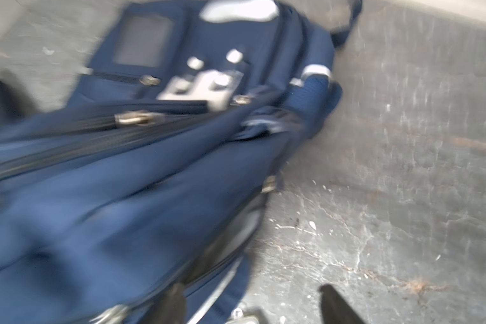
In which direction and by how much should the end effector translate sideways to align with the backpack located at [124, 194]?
Approximately 2.8 inches to the left.
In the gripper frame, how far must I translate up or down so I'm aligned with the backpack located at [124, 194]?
1.1 inches up relative to the gripper axis.
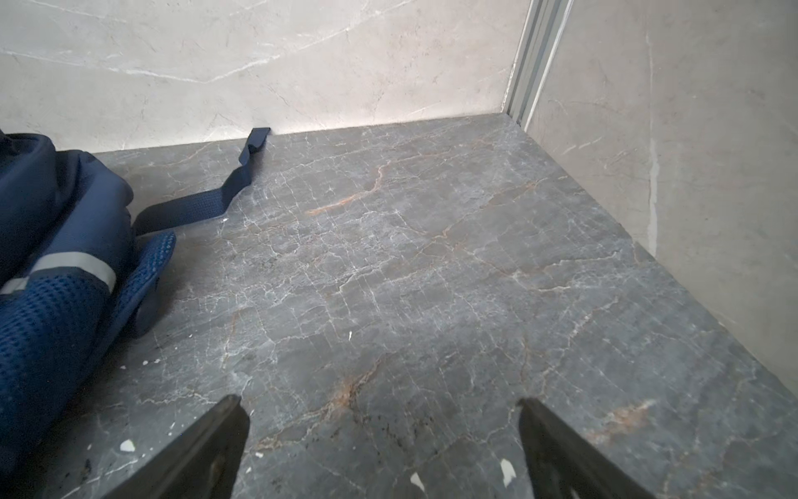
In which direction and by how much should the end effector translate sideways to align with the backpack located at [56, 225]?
Approximately 8.5 inches to the left.
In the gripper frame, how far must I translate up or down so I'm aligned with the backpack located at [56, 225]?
0.8 inches up relative to the gripper axis.
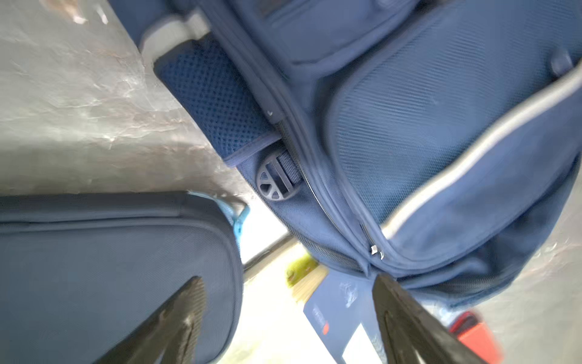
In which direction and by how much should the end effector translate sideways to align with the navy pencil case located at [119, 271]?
Approximately 3.9 inches to the left.
